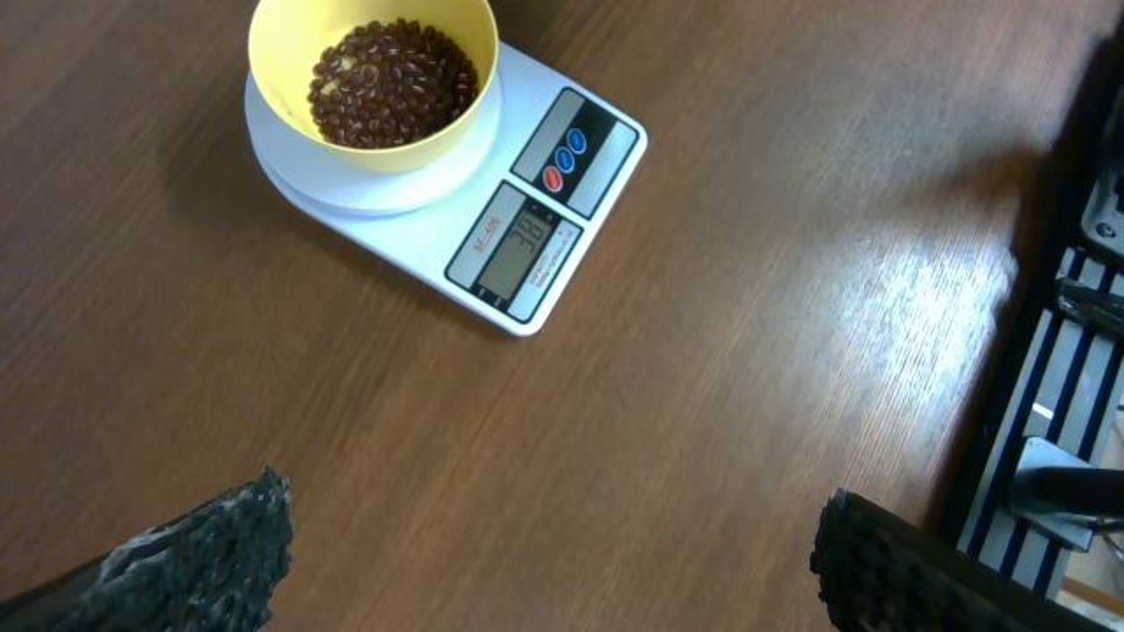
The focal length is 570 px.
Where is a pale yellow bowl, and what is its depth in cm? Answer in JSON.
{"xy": [299, 27], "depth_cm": 29.7}
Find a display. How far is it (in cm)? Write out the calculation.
Position in the image: (517, 253)
Edge pixels: (492, 292), (539, 218)
Size in pixels = sqrt((539 - 492)^2 + (292 - 218)^2) = 88 px
Physical size ≈ 5.2 cm
Distance = focal length * physical size / size in pixels = 570 * 5.2 / 88 = 33.7 cm
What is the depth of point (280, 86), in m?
0.28
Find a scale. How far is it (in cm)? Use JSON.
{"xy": [485, 220], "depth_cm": 32.7}
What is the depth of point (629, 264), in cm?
35.1
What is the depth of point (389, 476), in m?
0.32
